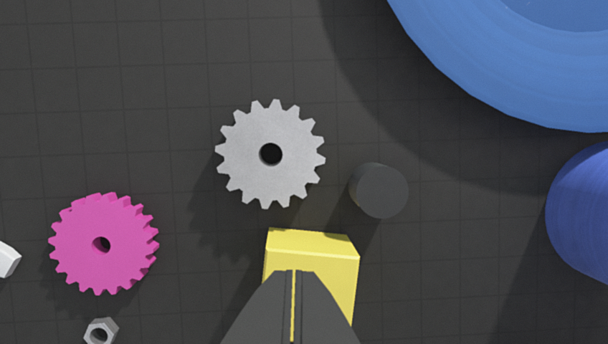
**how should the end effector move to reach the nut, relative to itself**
left 9.5 cm / down 7.3 cm / forward 6.7 cm

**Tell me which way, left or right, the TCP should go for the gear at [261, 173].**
left

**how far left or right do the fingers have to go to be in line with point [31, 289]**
left 13.3 cm

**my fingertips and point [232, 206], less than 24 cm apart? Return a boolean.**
true

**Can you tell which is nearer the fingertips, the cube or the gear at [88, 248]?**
the cube

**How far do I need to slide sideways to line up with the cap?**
right 3.7 cm

